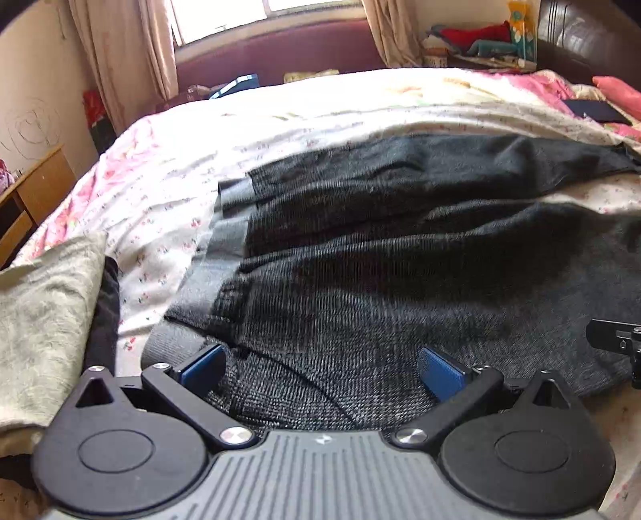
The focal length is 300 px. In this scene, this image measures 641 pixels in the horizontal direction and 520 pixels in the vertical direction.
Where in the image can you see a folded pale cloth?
(44,320)

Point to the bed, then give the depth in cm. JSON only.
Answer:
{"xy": [168, 200], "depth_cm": 35.2}

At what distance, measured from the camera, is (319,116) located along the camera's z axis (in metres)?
0.502

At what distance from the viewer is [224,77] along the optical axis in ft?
5.248

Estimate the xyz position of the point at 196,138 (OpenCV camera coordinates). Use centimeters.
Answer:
(-27.7, -30.8, 56.8)

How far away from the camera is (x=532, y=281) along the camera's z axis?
0.614 ft

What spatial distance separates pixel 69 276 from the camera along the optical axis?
18.2 cm

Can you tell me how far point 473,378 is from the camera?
0.304ft

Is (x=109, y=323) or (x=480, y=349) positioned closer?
(x=480, y=349)

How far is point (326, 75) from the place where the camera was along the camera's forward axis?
60.63 inches

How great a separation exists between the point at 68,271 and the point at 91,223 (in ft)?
0.779

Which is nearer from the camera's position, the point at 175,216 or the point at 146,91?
the point at 175,216

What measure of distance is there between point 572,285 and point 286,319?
0.745 feet

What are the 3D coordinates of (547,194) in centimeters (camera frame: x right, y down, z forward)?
(27.0, -9.9, 27.2)

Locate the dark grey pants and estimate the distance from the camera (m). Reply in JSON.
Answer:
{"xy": [401, 280], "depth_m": 0.203}

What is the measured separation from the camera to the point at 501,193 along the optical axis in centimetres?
25.2

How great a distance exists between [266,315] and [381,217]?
0.129 metres

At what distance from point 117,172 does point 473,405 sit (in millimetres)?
793

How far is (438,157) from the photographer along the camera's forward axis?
0.320m

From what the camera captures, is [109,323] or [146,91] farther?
[146,91]
